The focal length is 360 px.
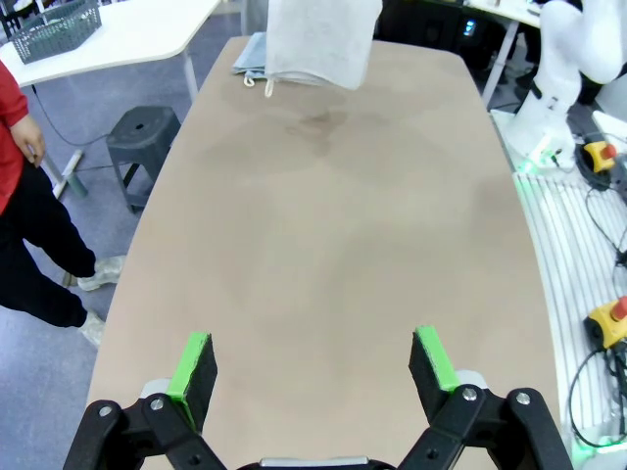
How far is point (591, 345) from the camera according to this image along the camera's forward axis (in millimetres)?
528

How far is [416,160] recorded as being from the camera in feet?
1.85

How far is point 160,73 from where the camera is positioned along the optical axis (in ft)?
7.41

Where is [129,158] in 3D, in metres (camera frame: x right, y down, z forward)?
(-0.745, -0.341, 1.294)

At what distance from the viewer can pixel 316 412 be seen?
35.7 cm

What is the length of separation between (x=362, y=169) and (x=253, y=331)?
30.0 cm

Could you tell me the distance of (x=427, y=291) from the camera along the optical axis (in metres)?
0.44

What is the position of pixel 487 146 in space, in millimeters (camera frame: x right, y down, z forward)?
(328, -178, 595)

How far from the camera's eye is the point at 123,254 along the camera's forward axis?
4.823ft

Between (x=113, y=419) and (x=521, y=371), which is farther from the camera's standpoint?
(x=521, y=371)

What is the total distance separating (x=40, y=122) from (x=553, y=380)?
309.1 cm

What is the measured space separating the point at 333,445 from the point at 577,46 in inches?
31.81

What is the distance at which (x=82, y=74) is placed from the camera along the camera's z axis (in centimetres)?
232.8

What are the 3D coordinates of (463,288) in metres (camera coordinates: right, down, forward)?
(0.201, 0.062, 0.441)

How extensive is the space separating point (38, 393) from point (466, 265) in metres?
1.64

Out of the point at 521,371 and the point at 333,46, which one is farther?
the point at 333,46

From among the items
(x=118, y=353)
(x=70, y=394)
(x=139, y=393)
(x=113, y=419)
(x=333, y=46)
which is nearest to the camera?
(x=113, y=419)

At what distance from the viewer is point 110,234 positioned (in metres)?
1.53

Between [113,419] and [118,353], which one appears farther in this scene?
[118,353]

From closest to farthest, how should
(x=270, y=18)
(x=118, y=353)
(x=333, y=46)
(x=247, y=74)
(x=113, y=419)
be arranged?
(x=113, y=419) → (x=118, y=353) → (x=270, y=18) → (x=333, y=46) → (x=247, y=74)

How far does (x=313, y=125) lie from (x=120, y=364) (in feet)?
1.58

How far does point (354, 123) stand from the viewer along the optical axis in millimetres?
609

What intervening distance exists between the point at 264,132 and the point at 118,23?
891mm
